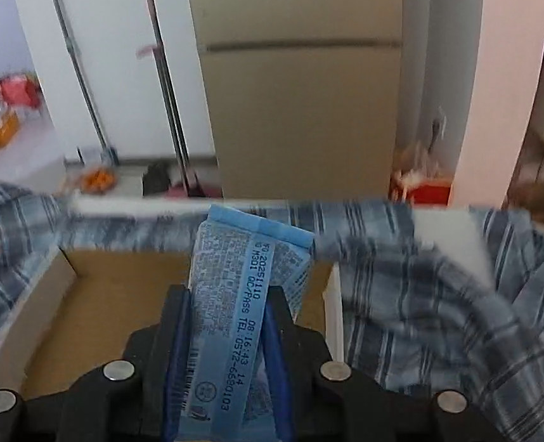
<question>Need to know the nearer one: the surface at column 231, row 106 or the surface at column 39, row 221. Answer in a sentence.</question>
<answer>The surface at column 39, row 221 is closest.</answer>
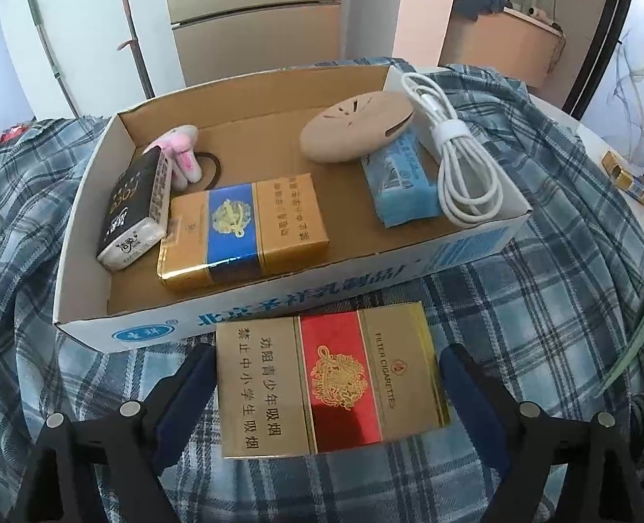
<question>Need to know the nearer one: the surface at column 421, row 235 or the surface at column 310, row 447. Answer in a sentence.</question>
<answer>The surface at column 310, row 447 is closest.</answer>
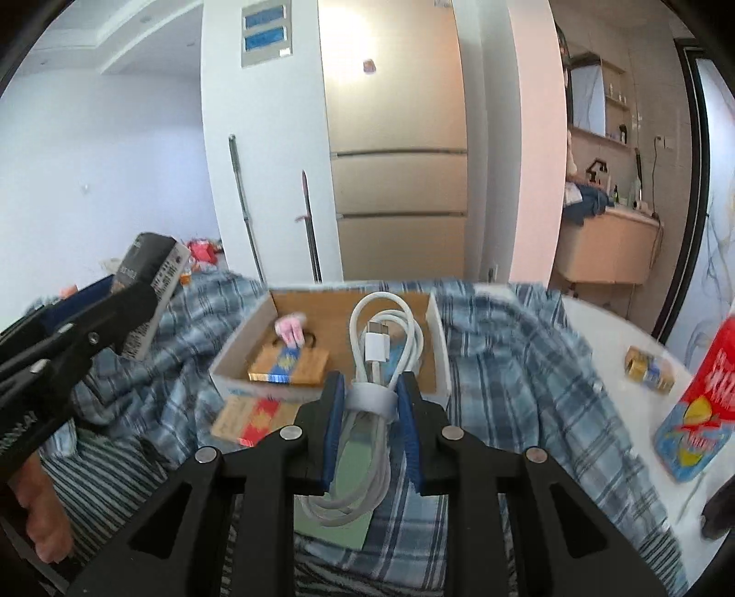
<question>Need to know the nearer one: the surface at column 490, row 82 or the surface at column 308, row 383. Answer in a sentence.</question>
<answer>The surface at column 308, row 383 is closest.</answer>
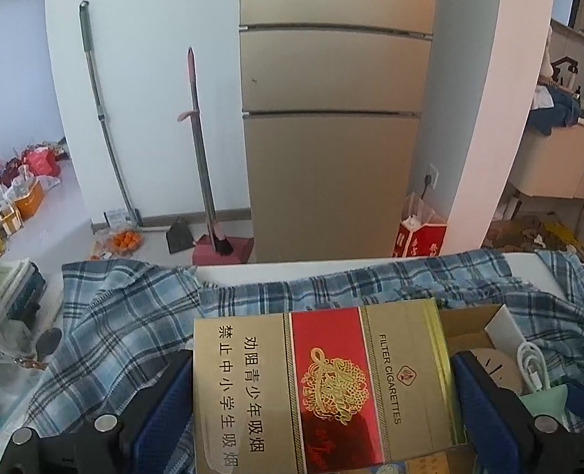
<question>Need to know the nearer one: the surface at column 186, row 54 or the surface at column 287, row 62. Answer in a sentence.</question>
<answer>The surface at column 287, row 62 is closest.</answer>
